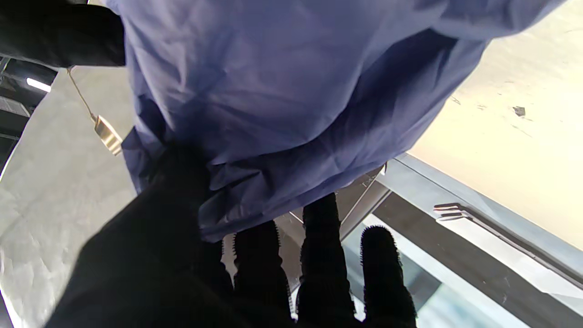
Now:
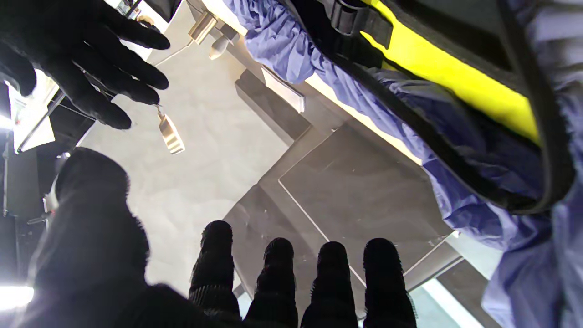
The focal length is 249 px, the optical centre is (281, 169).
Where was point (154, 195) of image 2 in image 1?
[104, 200]
